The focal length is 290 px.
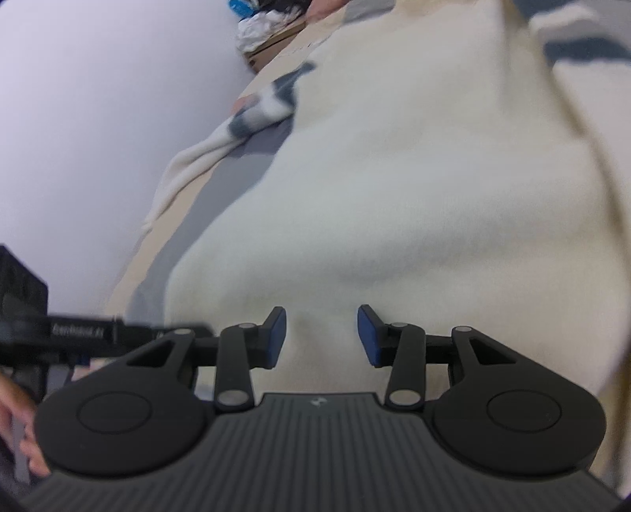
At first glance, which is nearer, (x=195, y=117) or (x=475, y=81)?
(x=475, y=81)

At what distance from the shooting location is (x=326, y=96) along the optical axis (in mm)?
337

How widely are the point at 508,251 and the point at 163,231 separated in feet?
1.71

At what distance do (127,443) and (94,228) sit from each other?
1.18m

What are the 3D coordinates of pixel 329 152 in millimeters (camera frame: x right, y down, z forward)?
(6, -73, 227)

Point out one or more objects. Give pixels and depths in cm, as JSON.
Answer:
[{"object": "broad cream panel", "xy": [394, 177], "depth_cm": 17.1}, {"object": "white wall", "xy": [91, 117], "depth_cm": 75.2}]

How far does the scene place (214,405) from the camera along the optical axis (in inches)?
2.17

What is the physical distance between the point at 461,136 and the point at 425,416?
19.4 centimetres

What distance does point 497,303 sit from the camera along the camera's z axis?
0.11 meters

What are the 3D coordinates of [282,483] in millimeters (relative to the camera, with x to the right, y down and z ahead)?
(-6, 38, 35)

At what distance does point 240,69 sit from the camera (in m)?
1.13

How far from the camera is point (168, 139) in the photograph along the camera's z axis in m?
1.01

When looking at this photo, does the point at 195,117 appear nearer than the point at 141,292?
No

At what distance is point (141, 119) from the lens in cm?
90.5

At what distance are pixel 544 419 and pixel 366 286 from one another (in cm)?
11.5

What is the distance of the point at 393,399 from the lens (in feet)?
0.19

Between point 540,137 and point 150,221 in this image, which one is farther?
point 150,221

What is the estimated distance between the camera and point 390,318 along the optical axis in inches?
5.37
